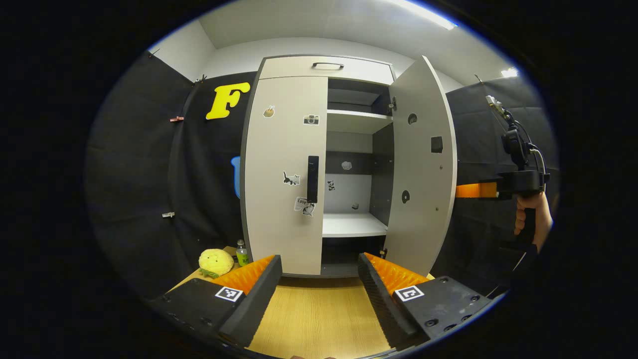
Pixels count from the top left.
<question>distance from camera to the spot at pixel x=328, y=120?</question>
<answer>Maybe 56.9 cm.</answer>
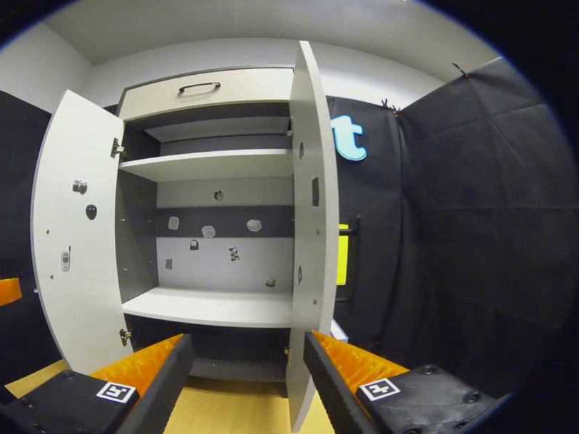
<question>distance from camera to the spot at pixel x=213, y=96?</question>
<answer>Maybe 50.7 cm.</answer>
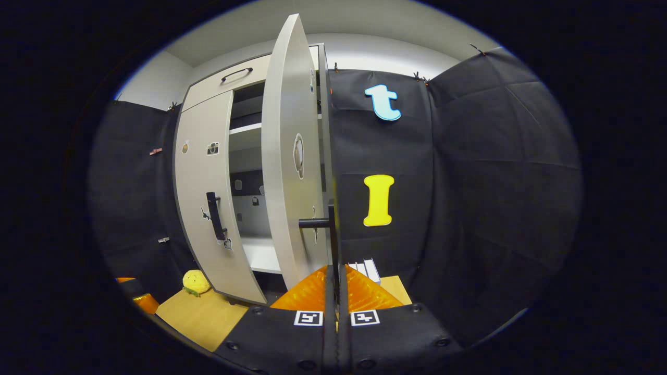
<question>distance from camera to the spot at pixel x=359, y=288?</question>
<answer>Maybe 8.8 cm.</answer>
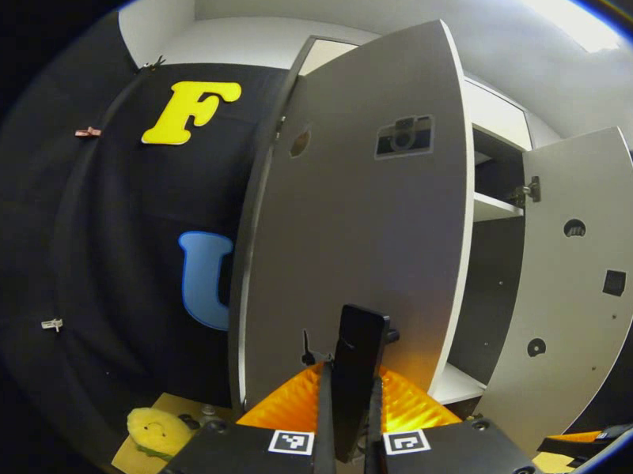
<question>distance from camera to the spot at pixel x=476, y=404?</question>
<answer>Maybe 35.8 cm.</answer>
